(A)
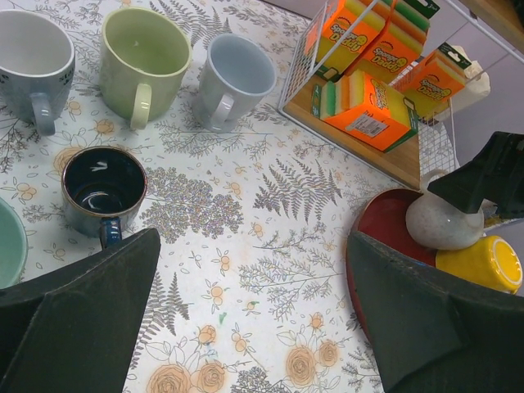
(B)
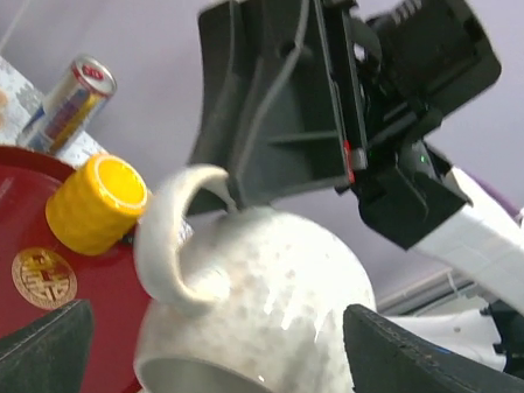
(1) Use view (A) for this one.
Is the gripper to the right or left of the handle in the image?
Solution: right
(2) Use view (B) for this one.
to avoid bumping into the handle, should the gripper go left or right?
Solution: right
